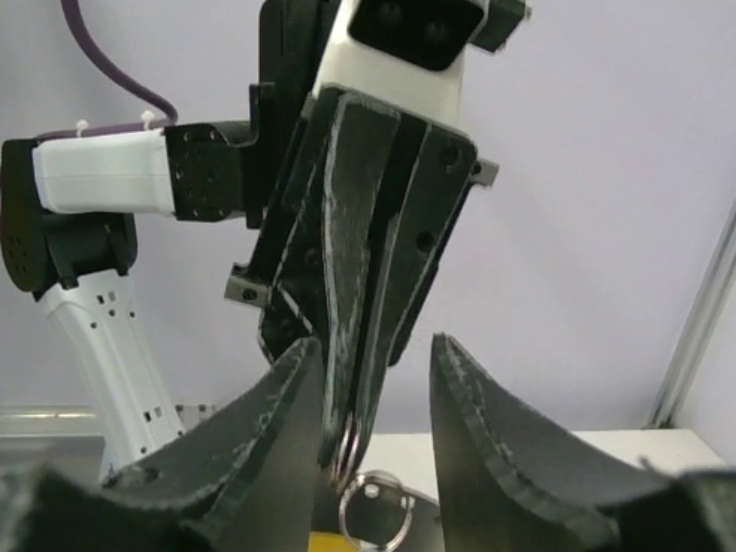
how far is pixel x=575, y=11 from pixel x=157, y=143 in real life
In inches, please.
21.5
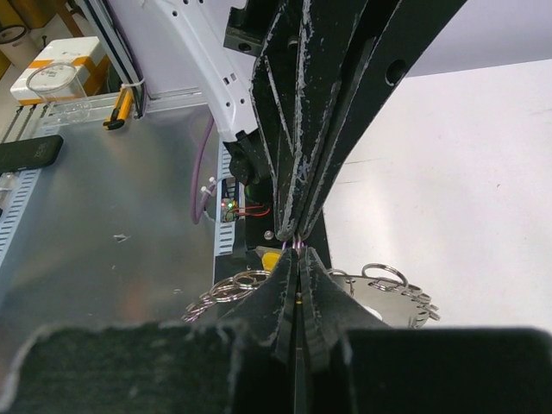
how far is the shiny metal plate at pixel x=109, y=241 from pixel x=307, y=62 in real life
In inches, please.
21.3
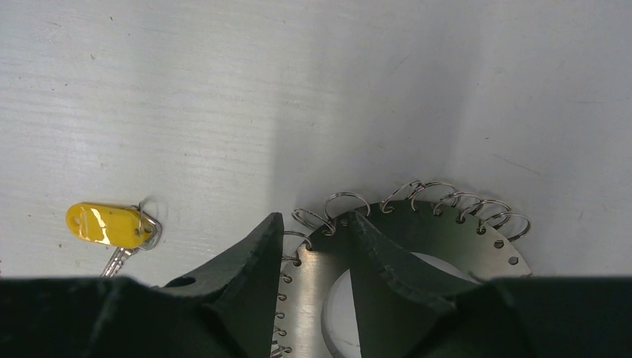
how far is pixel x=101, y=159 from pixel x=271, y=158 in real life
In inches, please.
3.7
